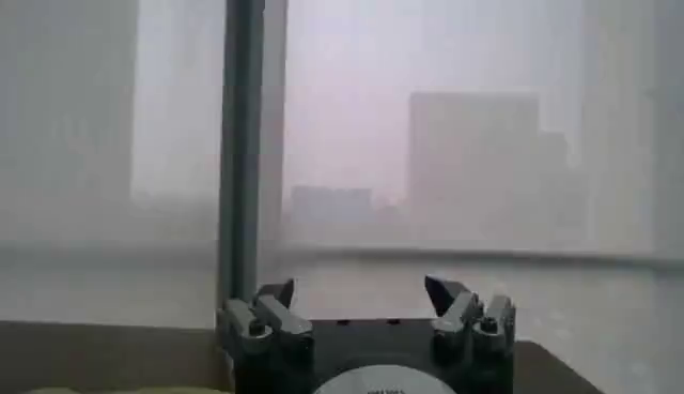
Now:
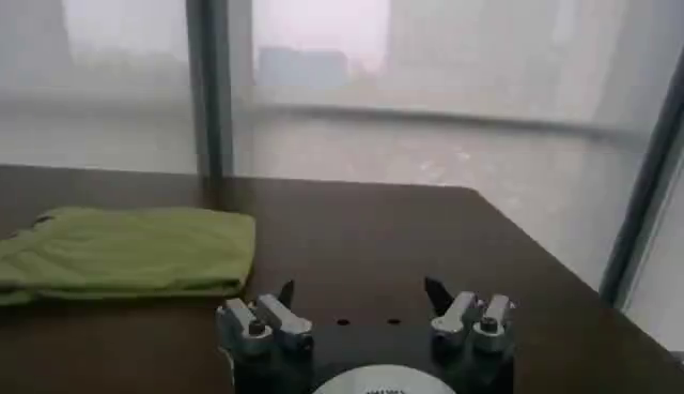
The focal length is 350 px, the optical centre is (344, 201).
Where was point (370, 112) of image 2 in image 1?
[402, 254]
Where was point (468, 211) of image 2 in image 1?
[539, 376]
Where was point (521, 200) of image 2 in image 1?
[593, 350]
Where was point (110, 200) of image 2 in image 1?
[102, 370]
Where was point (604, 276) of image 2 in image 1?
out of view
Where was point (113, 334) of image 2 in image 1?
out of view
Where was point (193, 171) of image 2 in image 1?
[210, 323]
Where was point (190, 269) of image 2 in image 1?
out of view
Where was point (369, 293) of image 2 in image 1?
out of view
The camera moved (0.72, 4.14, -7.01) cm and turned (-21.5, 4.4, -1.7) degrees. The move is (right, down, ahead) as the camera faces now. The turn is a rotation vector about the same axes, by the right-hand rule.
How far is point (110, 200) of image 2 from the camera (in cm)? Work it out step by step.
Match in image 1: (102, 370)
Lens distortion: small
Without the rotation = (102, 370) rotated by (21.5, -4.4, 1.7) degrees = (84, 225)
Shift in x = 84 - 110 = -26 px
Pixels from centre = 84 - 344 = -260 px
Depth = (focal length × move right - pixels from centre × move ahead) / shift = (350 × 0.72 - (-260) × (-7.01)) / (-26) = (252 - 1822.6) / (-26) = -1570.6 / (-26) = 60.4 cm
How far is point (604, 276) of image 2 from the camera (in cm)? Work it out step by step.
Match in image 1: out of view, so can't triangulate
Depth ≈ 114.9 cm
